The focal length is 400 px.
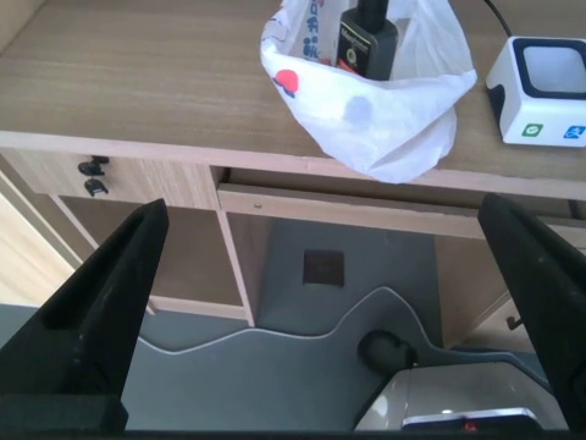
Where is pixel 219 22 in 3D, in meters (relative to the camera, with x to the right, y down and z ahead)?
(-0.110, -0.293, 0.601)

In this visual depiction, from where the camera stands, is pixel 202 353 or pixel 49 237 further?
pixel 202 353

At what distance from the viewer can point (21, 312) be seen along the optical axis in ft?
3.589

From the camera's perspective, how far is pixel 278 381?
980 mm

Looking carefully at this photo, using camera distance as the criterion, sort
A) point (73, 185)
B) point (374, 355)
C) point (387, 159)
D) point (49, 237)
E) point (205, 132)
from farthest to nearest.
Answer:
point (374, 355)
point (49, 237)
point (73, 185)
point (205, 132)
point (387, 159)

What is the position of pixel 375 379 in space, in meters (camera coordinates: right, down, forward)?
(0.203, 0.394, 0.986)

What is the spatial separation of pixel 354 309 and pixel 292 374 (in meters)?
0.237

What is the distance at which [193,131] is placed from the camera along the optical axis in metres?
0.474

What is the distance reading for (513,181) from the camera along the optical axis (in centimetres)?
44.7

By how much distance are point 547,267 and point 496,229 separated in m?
0.026

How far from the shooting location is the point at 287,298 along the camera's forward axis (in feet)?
3.605

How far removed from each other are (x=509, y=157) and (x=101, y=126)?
0.474m

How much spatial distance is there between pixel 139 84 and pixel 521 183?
47.6 centimetres

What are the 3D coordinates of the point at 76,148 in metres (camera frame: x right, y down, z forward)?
(-0.261, -0.085, 0.479)

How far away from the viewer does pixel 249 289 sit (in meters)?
0.909

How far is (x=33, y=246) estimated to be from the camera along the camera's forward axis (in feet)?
2.355

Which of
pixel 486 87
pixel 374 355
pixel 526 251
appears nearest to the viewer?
pixel 526 251

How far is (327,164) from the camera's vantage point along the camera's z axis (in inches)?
18.03

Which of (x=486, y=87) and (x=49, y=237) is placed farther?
(x=49, y=237)

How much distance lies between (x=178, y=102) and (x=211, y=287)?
0.577 meters

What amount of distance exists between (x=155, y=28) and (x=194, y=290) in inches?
23.56

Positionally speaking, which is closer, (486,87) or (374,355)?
(486,87)

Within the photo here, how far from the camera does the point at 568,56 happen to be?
46.0 centimetres
